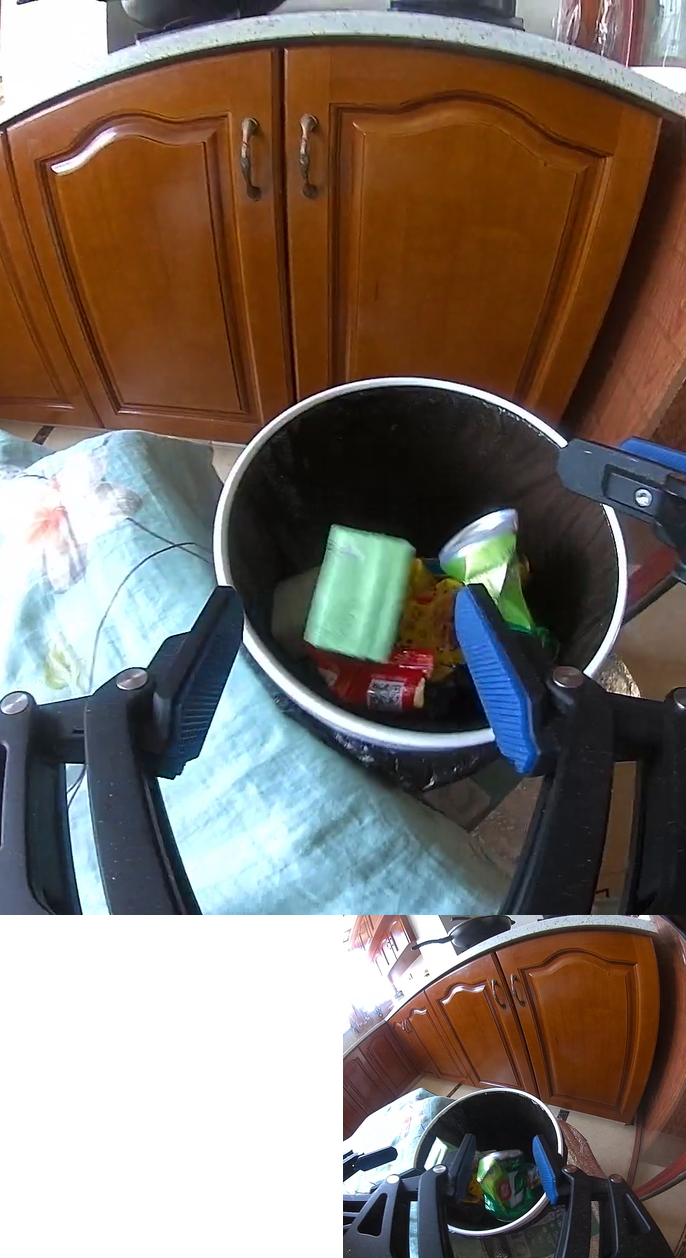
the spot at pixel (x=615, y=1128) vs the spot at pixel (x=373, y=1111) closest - the spot at pixel (x=615, y=1128)
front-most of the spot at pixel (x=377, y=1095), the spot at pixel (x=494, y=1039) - the spot at pixel (x=494, y=1039)
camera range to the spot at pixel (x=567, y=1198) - 6 centimeters
